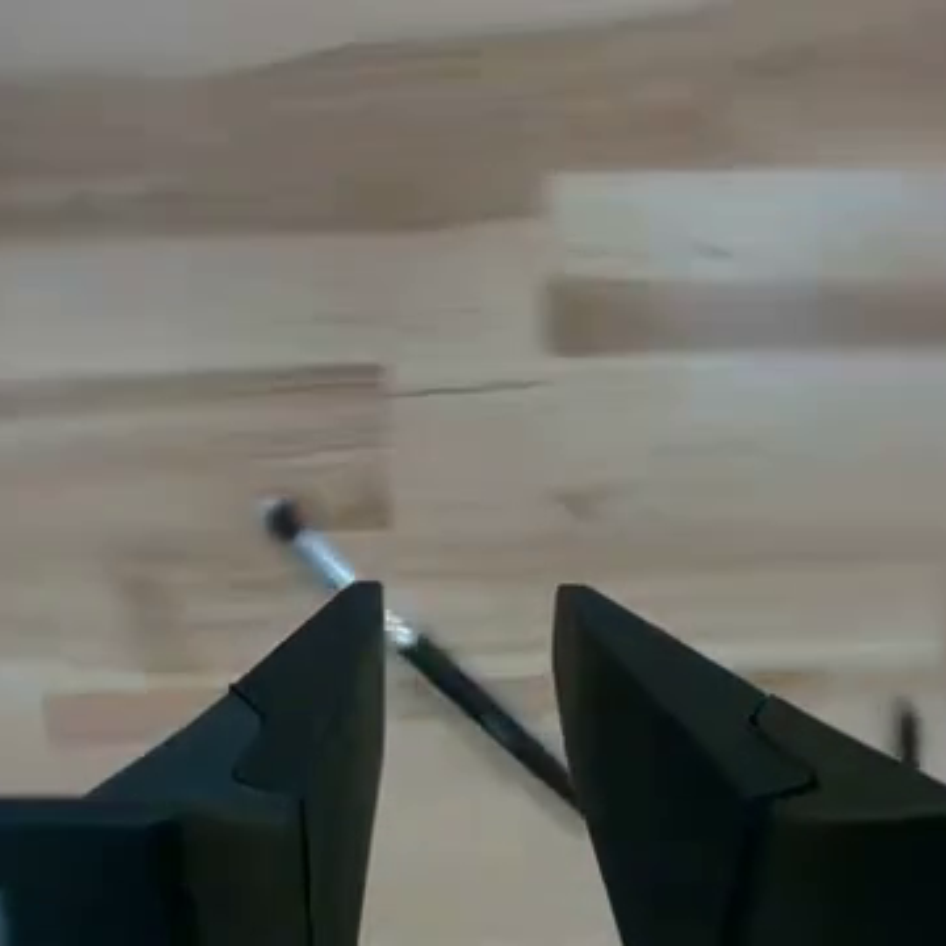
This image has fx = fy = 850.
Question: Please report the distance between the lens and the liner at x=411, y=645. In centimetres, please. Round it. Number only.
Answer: 24

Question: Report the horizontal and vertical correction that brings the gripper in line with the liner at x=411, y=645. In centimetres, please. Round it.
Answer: 1 to the left; 7 down

